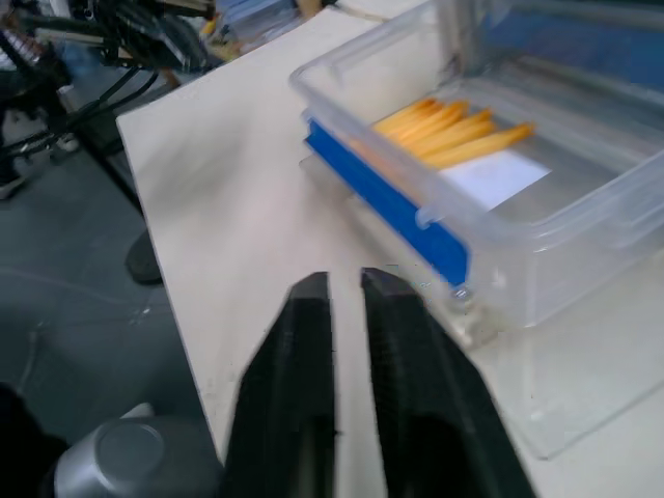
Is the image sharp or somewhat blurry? Somewhat blurry
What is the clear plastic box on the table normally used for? Storing or holding items
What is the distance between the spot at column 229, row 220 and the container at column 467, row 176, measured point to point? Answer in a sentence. A string stretched from the spot at column 229, row 220 to the container at column 467, row 176 would measure 0.187 m.
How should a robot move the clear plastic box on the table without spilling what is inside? Grip it firmly by the rim or sides and keep it level while moving it slowly.
